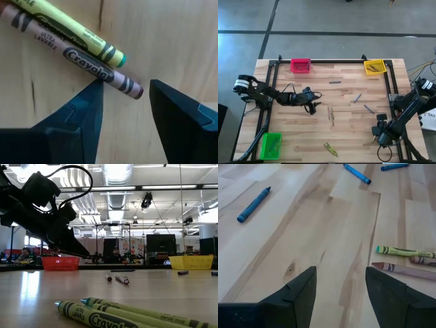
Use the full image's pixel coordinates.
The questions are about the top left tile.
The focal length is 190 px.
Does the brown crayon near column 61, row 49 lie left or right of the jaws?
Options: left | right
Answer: left
